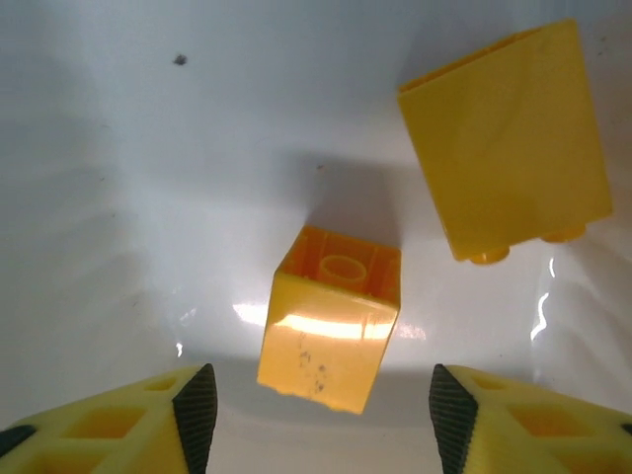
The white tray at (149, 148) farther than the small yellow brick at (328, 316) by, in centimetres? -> 2.8
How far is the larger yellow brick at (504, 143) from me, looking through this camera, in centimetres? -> 7.6
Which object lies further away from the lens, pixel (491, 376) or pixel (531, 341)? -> pixel (531, 341)
